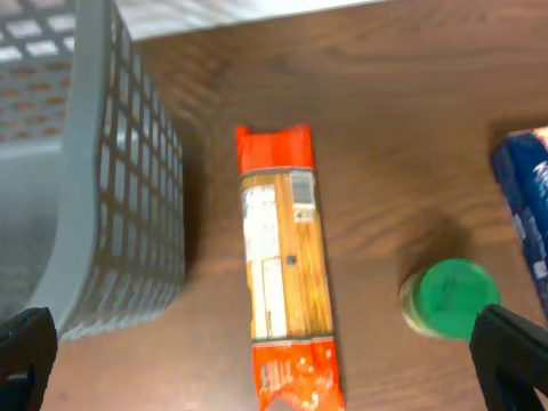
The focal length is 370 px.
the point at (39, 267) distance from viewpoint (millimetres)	416
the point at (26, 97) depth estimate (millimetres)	391
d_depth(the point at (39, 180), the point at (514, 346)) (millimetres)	369
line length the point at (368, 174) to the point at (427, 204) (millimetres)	75
